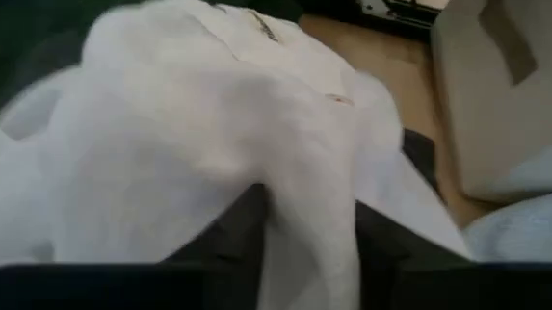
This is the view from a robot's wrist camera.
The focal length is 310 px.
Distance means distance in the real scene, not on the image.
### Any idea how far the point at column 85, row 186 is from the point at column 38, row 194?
A straight line from the point at column 85, row 186 to the point at column 38, row 194 would be 3.0 centimetres long.

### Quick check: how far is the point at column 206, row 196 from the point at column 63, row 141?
The direct distance between the point at column 206, row 196 and the point at column 63, row 141 works out to 6.9 centimetres.

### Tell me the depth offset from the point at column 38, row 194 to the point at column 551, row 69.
Relative to the camera, the point at column 551, row 69 is deeper than the point at column 38, row 194 by 10.6 centimetres.

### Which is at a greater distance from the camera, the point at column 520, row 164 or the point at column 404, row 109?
Given the point at column 520, row 164 and the point at column 404, row 109, the farther one from the lens is the point at column 404, row 109.

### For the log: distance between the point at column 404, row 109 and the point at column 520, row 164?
The distance from the point at column 404, row 109 to the point at column 520, row 164 is 16.1 centimetres.

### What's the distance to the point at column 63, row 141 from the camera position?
The depth of the point at column 63, row 141 is 12.5 centimetres.

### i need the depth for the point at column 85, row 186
Measured from the camera, the point at column 85, row 186 is 11.9 centimetres away.

